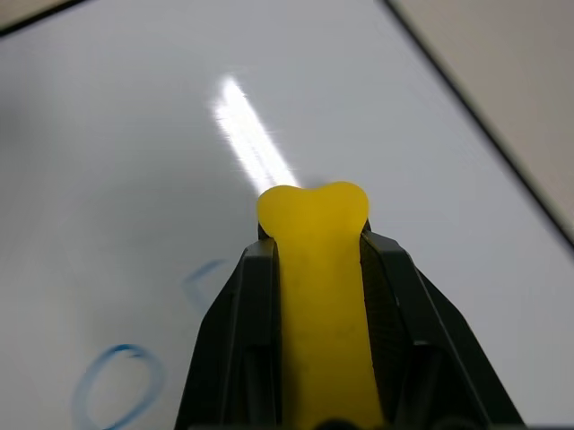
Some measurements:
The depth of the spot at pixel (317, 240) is 9 cm.
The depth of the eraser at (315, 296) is 9 cm.
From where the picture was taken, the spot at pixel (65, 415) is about 12 cm away.
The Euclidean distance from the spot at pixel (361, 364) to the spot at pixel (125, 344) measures 8 cm.
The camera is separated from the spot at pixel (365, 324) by 8 cm.
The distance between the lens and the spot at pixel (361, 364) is 8 cm.
